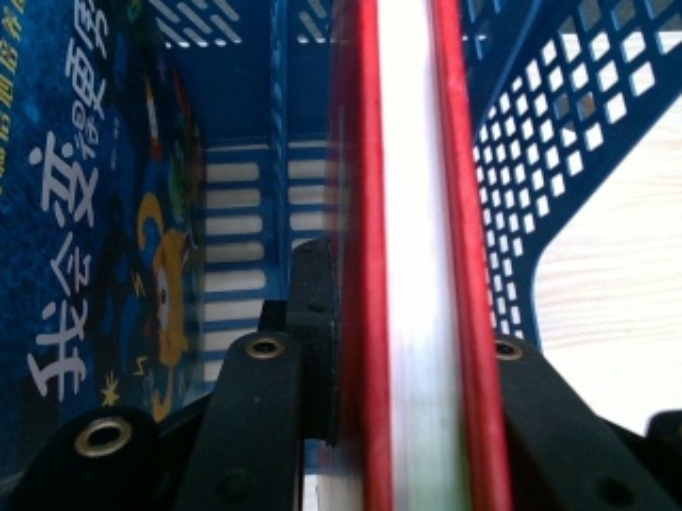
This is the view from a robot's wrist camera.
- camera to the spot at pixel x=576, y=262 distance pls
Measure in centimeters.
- 42.5 cm
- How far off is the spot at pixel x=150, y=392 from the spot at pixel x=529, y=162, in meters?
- 0.268 m
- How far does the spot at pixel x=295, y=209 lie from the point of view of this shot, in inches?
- 15.7 in
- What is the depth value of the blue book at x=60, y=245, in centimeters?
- 13.7 cm
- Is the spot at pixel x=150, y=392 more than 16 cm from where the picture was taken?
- Yes
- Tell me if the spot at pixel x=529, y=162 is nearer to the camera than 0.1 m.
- No
